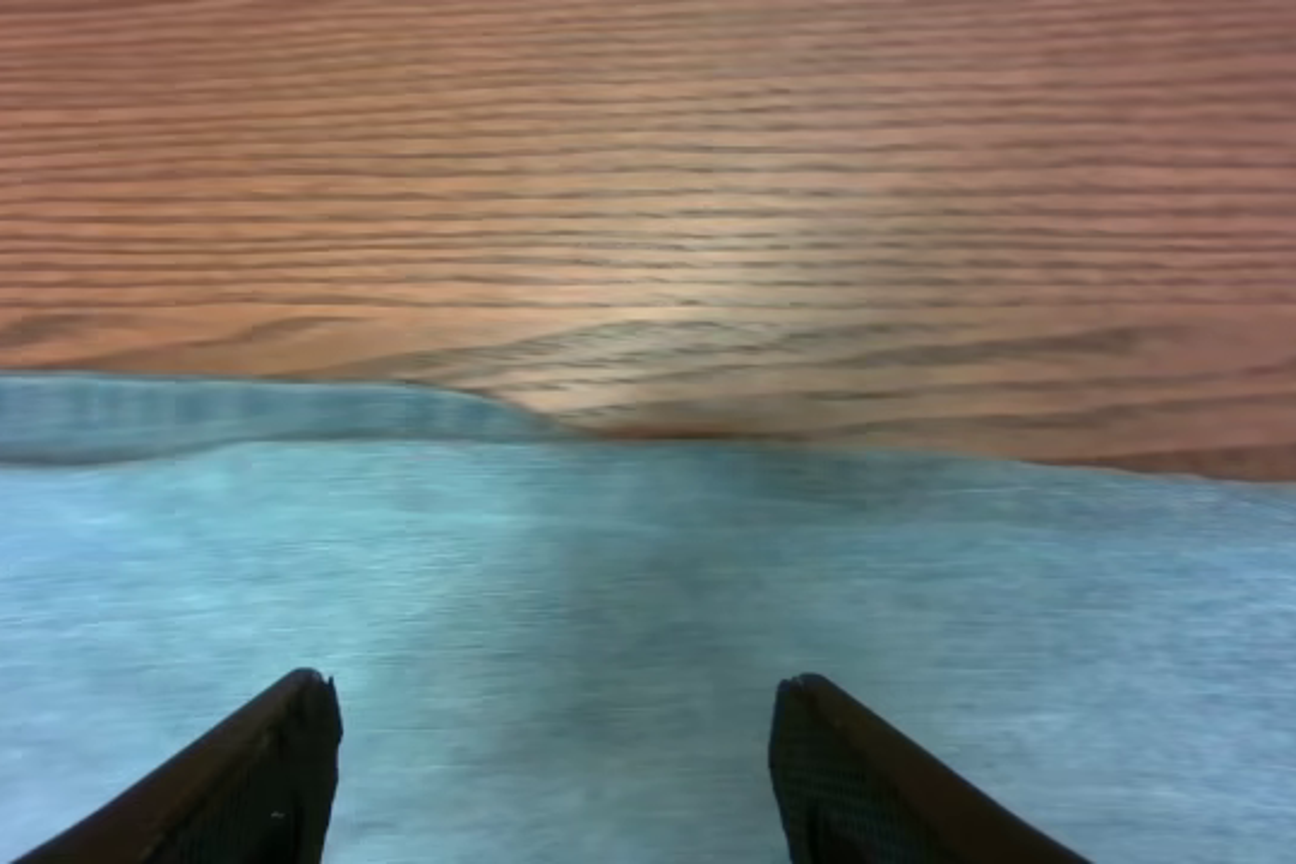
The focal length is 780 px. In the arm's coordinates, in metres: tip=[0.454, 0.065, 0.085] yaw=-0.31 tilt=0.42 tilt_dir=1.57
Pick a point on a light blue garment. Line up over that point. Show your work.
Light blue garment: at (555, 596)
Spot straight below the gripper: (606, 563)
Offset right in the image ≈ -0.012 m
Offset up in the image ≈ -0.009 m
Image right, in the arm's axes = (cos(yaw), sin(yaw)) = (cos(-0.31), sin(-0.31)) = (0.952, -0.305)
Image up, in the arm's axes = (-sin(yaw), cos(yaw)) = (0.305, 0.952)
Move = offset right × image right + offset up × image up = -0.012 × (0.952, -0.305) + (-0.009) × (0.305, 0.952) = (-0.014, -0.005) m
New position = tip + move = (0.454, 0.065) + (-0.014, -0.005) = (0.440, 0.060) m
Length of the move = √((-0.014)² + (-0.005)²) = 0.015 m
Lined up before the move (within 0.02 m)? 0.015 < 0.02, so yes
